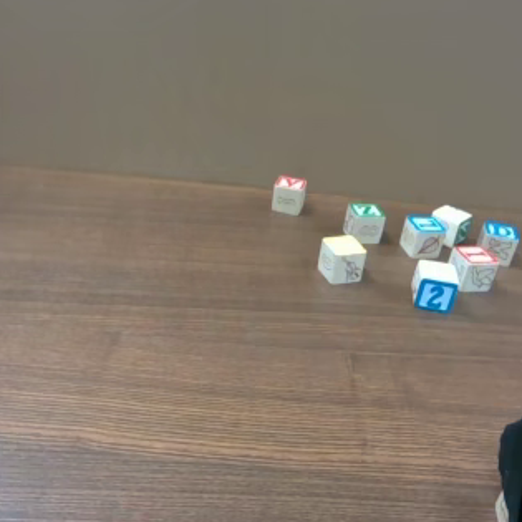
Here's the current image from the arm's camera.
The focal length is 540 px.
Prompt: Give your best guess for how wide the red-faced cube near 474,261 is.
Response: 3.6 cm

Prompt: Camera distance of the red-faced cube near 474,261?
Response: 46.1 cm

